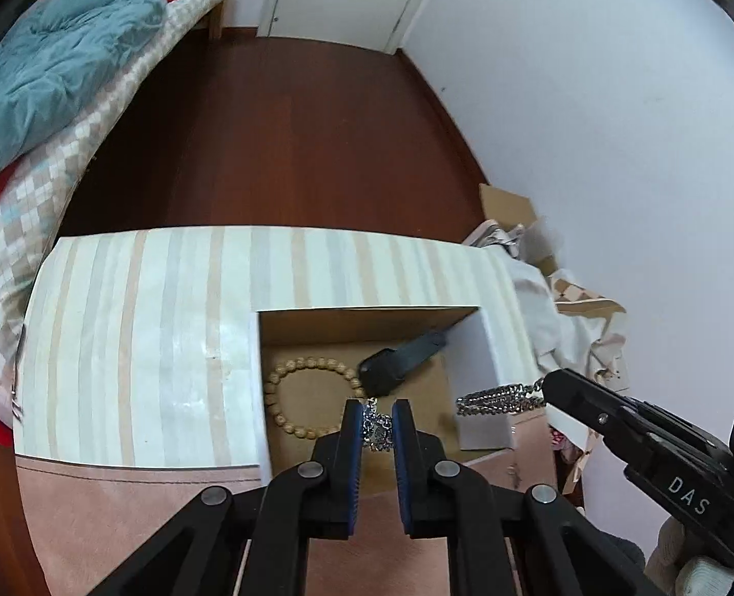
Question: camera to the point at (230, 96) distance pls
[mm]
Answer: about 1040 mm

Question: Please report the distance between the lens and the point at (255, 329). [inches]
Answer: about 7.1 in

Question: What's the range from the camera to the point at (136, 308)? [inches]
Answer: about 8.7 in

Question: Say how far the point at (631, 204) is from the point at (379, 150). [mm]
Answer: about 904 mm

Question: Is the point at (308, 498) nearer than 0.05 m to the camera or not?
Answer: no

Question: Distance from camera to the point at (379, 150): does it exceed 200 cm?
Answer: no

